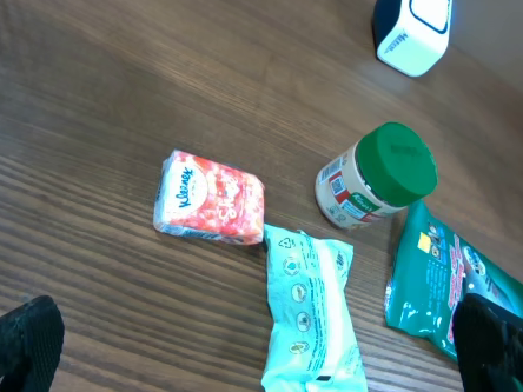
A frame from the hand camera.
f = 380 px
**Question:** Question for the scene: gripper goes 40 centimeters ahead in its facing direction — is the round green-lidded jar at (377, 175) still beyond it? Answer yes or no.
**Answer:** No.

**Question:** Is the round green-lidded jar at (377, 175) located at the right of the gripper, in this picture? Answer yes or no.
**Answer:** Yes.

